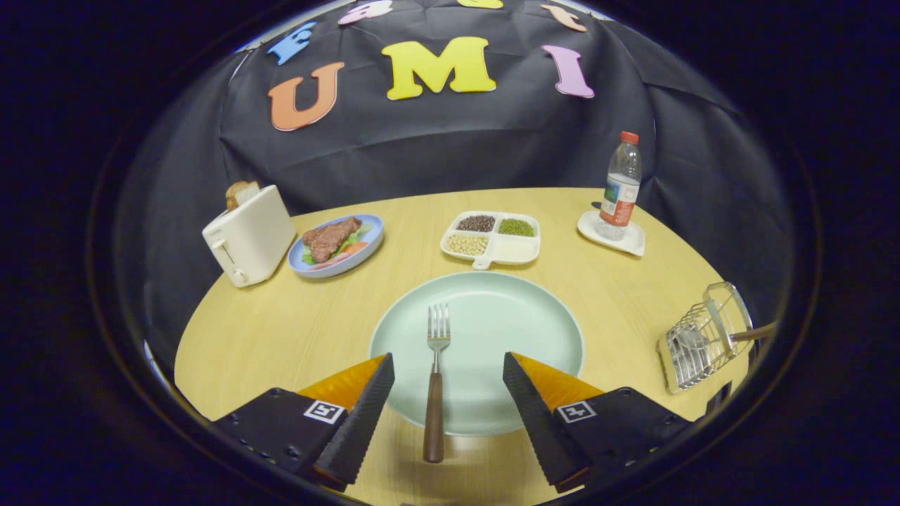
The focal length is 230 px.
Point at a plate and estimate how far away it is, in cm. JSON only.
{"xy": [510, 317], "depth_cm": 24.1}
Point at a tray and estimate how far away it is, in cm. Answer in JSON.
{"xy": [510, 250], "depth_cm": 34.8}
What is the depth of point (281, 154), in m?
0.54
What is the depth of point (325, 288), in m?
0.32
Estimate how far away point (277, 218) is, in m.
0.37
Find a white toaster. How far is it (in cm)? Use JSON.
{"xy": [270, 232], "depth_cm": 33.4}
